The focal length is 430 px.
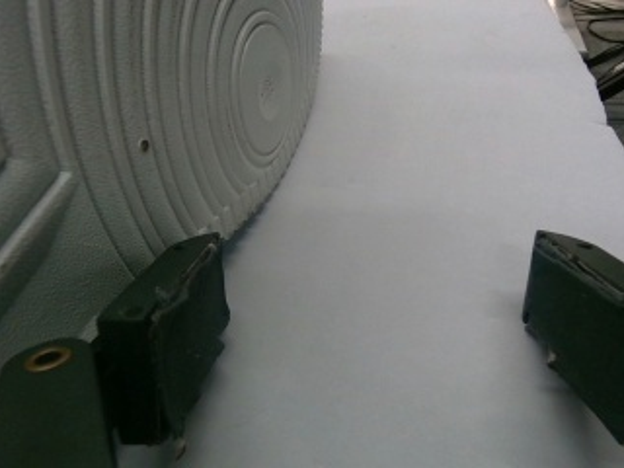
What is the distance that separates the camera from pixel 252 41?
0.358 ft

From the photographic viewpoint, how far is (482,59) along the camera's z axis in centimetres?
17.5

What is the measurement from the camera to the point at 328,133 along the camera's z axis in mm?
157

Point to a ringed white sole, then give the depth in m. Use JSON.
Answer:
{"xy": [121, 125], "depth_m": 0.075}

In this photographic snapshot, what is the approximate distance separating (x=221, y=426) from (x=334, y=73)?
14.6 cm

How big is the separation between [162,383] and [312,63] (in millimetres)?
130

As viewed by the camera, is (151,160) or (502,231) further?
(502,231)

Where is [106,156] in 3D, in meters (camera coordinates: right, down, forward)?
(-0.035, -0.013, 0.073)

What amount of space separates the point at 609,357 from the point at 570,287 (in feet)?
0.04

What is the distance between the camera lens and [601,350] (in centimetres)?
6.6

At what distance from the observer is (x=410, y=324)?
0.10m

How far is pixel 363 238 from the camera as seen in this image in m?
0.12

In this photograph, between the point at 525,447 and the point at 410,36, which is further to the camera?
the point at 410,36

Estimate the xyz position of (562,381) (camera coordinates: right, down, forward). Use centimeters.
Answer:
(5.5, 3.2, 8.9)

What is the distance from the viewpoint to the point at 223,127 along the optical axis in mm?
105

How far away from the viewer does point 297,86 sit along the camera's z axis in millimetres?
144

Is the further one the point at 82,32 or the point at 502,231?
the point at 502,231

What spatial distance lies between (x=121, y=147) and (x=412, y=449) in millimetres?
81
